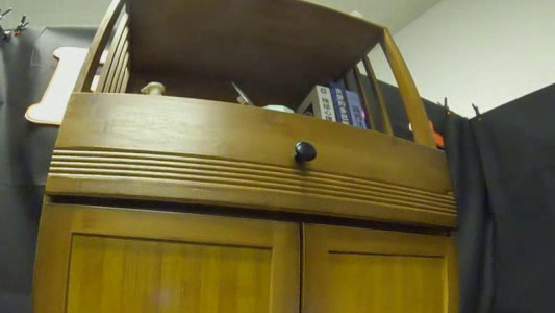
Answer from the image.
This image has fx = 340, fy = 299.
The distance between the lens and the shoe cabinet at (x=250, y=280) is 30.5cm.
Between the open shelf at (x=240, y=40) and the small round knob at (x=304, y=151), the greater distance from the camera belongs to the open shelf.
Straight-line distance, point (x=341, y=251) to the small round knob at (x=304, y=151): 13.3cm.
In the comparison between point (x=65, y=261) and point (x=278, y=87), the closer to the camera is point (x=65, y=261).
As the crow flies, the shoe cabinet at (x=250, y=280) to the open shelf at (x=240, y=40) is 62.1cm.
